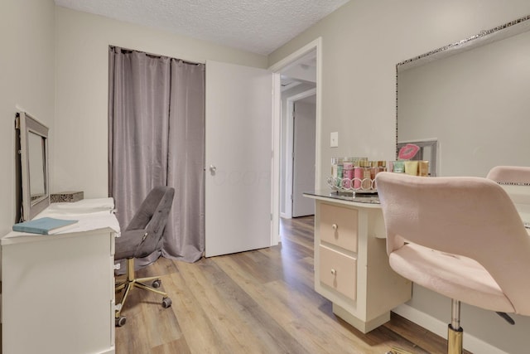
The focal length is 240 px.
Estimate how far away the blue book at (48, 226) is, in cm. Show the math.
Edge pixels: (14, 224), (73, 224)
Real size: about 28.1 cm
Size in the image = 73 - 14 = 59 px
Distance from the camera = focal length * real size / size in the image = 240 * 28.1 / 59 = 114.3 cm
